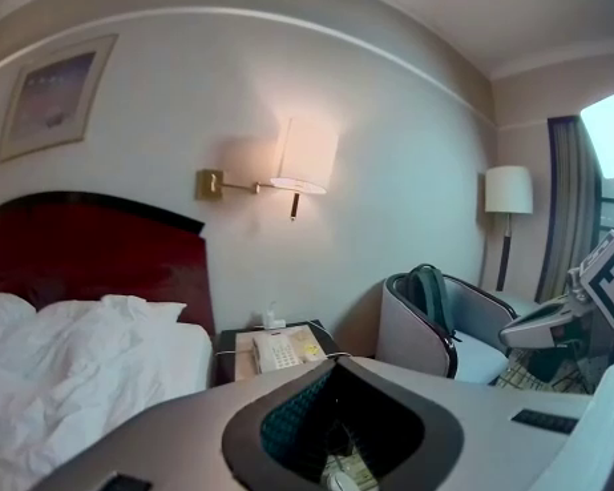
Measured point to point, the surface at 375,300 and the surface at 192,329 are 1.033m apart.
When the surface at 473,112 and the surface at 343,256 are compared by distance to the camera, the closer is the surface at 343,256.
The actual distance between the surface at 282,234 and the surface at 473,112 is close to 2.074m.
Between the surface at 282,234 and the surface at 464,129, the greater distance from the camera belongs to the surface at 464,129.
The picture puts the surface at 375,300 at a depth of 1.210m.
Comparing the surface at 217,405 with the surface at 192,329, the nearer to the camera is the surface at 217,405.
